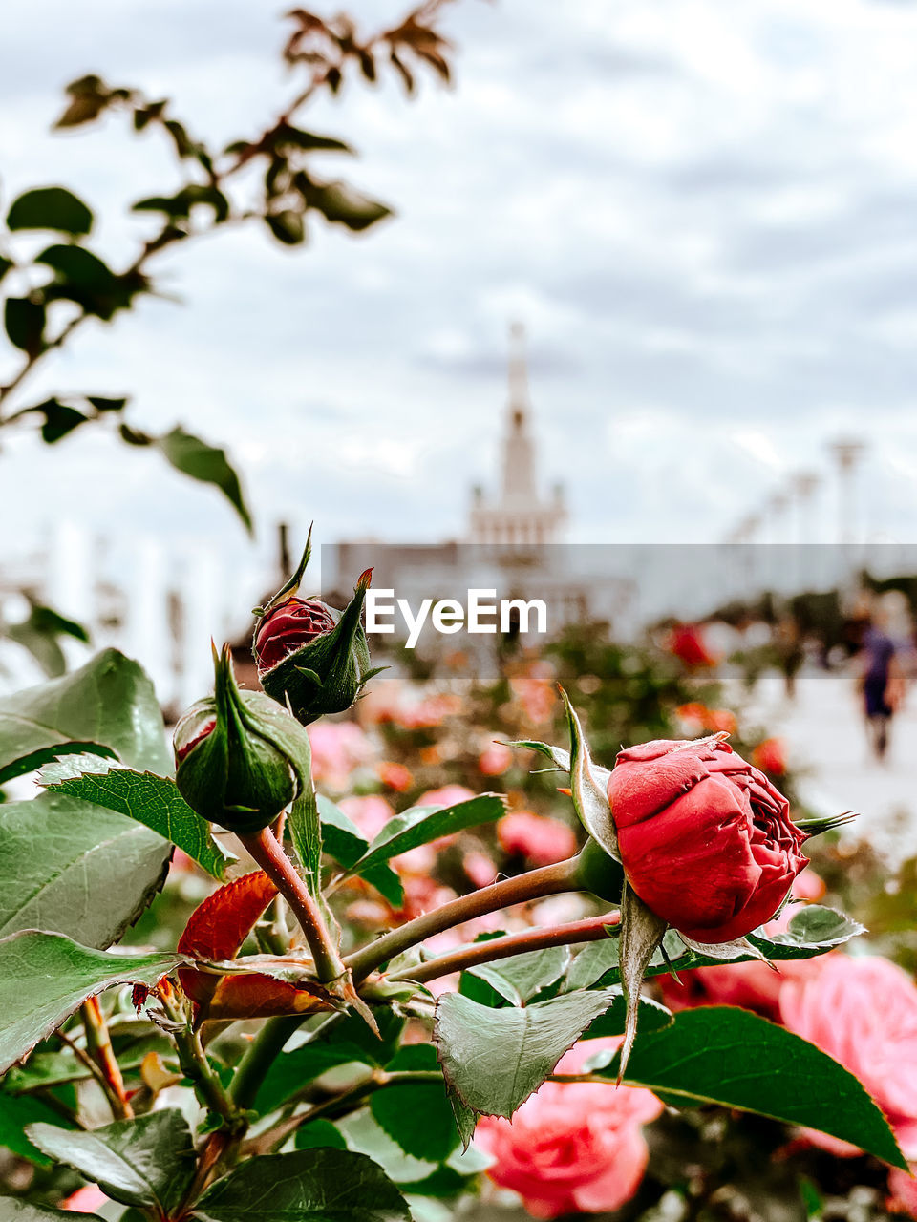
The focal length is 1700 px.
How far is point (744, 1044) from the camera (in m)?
0.398
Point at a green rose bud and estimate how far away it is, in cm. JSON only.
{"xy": [313, 650], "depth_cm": 34.9}
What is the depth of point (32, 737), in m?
0.420
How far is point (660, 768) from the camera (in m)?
0.329
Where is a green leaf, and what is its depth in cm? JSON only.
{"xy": [757, 1076], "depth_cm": 39.4}
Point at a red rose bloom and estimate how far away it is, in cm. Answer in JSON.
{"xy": [703, 836], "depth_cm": 31.8}
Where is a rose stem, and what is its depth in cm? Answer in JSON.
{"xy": [510, 946], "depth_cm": 33.6}
